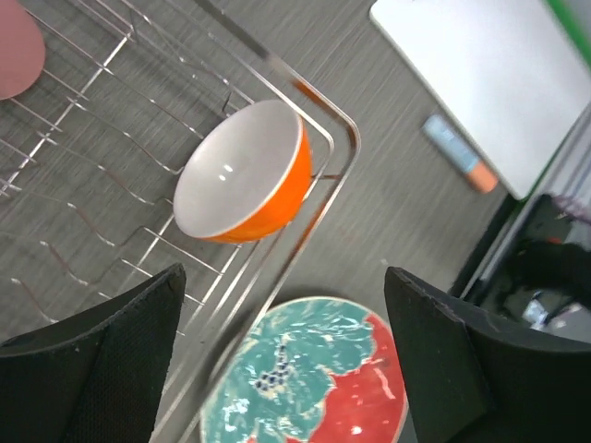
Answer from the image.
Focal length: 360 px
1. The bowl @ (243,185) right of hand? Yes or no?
No
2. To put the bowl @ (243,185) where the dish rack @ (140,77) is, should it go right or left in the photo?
Left
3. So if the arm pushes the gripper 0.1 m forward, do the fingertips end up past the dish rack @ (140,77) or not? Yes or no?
No
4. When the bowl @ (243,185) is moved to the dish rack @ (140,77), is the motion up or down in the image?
Up
